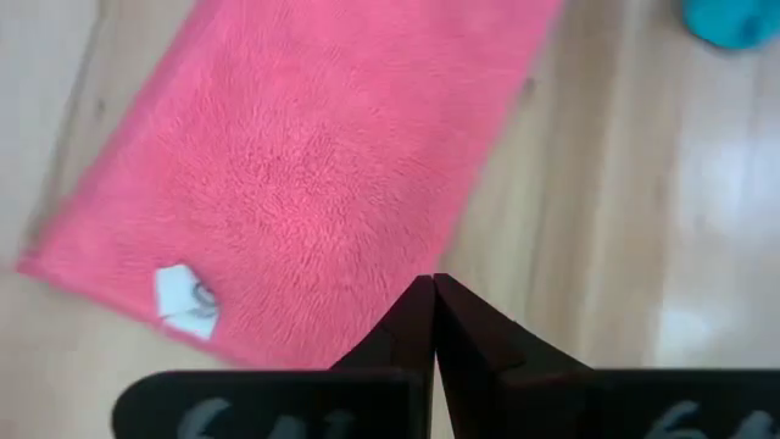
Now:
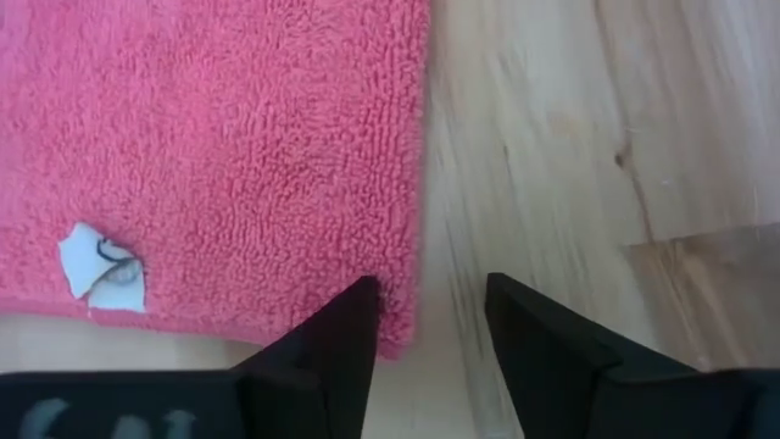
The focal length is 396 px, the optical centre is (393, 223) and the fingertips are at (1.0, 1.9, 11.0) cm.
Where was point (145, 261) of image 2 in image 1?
[222, 308]
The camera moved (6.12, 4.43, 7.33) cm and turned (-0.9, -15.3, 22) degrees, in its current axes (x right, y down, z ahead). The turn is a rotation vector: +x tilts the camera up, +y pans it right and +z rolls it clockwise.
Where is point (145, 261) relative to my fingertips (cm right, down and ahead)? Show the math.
Match in image 1: (222, 308)
Lens distortion: small
With the camera's turn undone = (222, 308) rotated by (0.9, 15.3, -22) degrees = (374, 331)
Shift in x = 374 - 145 = 229 px
Pixels from centre = 374 - 393 = -19 px
Depth = (focal length × move right - pixels from centre × move ahead) / shift = (396 × 6.12 - (-19) × 7.33) / 229 = (2423.52 - (-139.27)) / 229 = 2562.79 / 229 = 11.2 cm
Right of the camera = (x - centre x) × depth / focal length = (145 - 393) × 11.2 / 396 = -7.0 cm
Down from the camera = (y - centre y) × depth / focal length = (261 - 223) × 11.2 / 396 = 1.1 cm
From the fingertips = (right, down, depth) - fingertips = (-7.0, 1.1, 11.2) - (1.0, 1.9, 11.0) = (-8.0, -0.8, 0.2) cm
Between the fingers? no
